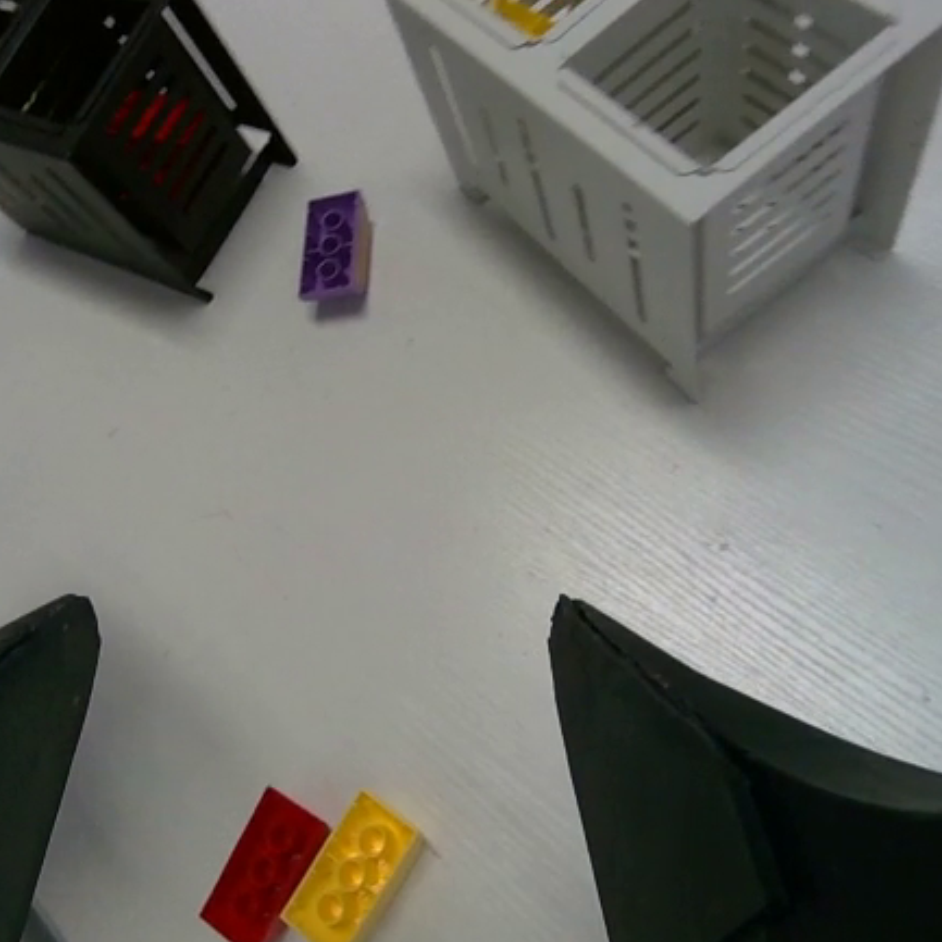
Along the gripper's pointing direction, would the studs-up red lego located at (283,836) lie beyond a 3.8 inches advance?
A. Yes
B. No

B.

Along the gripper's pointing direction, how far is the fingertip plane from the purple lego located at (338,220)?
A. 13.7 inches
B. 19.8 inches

A.

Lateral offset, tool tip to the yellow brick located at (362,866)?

right: 0.3 inches

